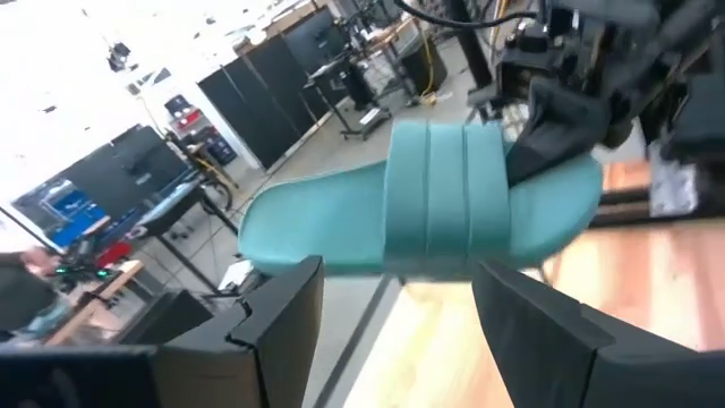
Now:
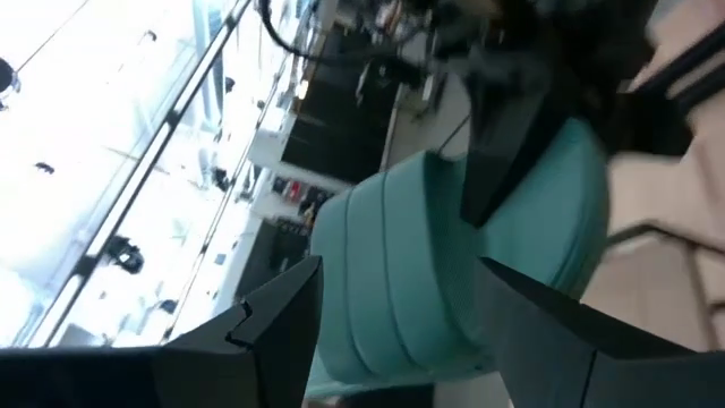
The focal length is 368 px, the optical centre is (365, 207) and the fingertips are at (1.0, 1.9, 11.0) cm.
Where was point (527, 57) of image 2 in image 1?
[597, 104]
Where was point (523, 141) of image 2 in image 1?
[561, 152]
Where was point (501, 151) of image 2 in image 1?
[541, 149]
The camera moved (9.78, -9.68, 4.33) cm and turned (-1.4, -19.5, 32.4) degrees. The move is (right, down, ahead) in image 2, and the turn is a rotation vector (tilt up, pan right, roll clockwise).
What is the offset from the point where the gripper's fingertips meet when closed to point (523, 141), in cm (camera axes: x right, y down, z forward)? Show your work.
Same point in image 1: (561, 152)
Lens distortion: small
Without the rotation = (561, 152) rotated by (1.4, 19.5, -32.4) degrees = (671, -37)
Shift in y = -37 - 141 = -178 px
Pixels from centre = -37 - 207 = -244 px
Depth = (focal length * move down - pixels from centre * move ahead) / shift = (368 * (-9.68) - (-244) * 4.33) / (-178) = (-3562.24 - (-1056.52)) / (-178) = -2505.72 / (-178) = 14.1 cm
Right of the camera = (x - centre x) * depth / focal length = (523 - 365) * 14.1 / 368 = 6.1 cm
Down from the camera = (y - centre y) * depth / focal length = (141 - 207) * 14.1 / 368 = -2.5 cm
From the fingertips = (right, down, depth) - fingertips = (6.1, -2.5, 14.1) - (1.0, 1.9, 11.0) = (5.1, -4.4, 3.1) cm
Would the fingertips close on that exact spot? no
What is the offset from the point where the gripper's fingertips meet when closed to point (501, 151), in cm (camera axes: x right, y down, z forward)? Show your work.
Same point in image 1: (541, 149)
Lens distortion: small
Without the rotation = (541, 149) rotated by (1.4, 19.5, -32.4) degrees = (643, -22)
Shift in y = -22 - 151 = -173 px
Pixels from centre = -22 - 207 = -229 px
Depth = (focal length * move down - pixels from centre * move ahead) / shift = (368 * (-9.68) - (-229) * 4.33) / (-173) = (-3562.24 - (-991.57)) / (-173) = -2570.67 / (-173) = 14.9 cm
Right of the camera = (x - centre x) * depth / focal length = (501 - 365) * 14.9 / 368 = 5.5 cm
Down from the camera = (y - centre y) * depth / focal length = (151 - 207) * 14.9 / 368 = -2.3 cm
From the fingertips = (right, down, depth) - fingertips = (5.5, -2.3, 14.9) - (1.0, 1.9, 11.0) = (4.5, -4.2, 3.9) cm
Would the fingertips close on that exact spot? no
